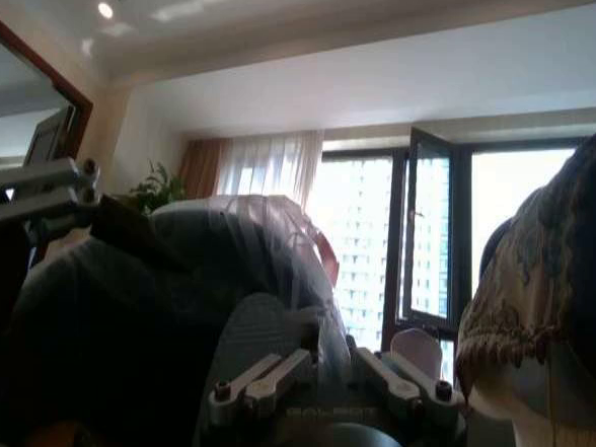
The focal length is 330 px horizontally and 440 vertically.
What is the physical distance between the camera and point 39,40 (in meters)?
2.908

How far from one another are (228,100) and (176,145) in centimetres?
93.9

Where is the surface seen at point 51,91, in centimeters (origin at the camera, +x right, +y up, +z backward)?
(-233.0, 93.1, -317.0)

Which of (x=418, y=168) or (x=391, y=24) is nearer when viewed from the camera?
(x=391, y=24)

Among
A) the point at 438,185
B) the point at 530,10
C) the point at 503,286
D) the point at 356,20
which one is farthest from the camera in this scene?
the point at 438,185

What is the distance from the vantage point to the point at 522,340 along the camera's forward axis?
0.283 meters

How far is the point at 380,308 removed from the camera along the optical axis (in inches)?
117.21

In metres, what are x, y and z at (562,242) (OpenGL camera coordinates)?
(0.221, -0.012, -0.269)

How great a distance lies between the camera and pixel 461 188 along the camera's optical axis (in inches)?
119.00

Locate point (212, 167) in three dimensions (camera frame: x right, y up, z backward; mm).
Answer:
(-975, 473, -3795)

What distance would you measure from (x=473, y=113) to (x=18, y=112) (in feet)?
15.214

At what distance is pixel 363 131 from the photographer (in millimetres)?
3274

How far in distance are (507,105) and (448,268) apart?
1.097m

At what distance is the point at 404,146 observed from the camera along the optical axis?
10.899 feet

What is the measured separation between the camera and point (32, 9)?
2.859m

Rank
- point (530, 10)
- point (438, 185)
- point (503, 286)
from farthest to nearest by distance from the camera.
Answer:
point (438, 185)
point (530, 10)
point (503, 286)

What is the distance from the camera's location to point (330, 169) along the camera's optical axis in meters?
3.633

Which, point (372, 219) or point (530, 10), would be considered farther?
point (372, 219)

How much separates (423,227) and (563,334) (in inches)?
109.95

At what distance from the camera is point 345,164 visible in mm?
3581

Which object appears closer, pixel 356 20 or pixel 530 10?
pixel 530 10

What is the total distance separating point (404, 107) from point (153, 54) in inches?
92.98

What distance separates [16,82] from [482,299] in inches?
162.70
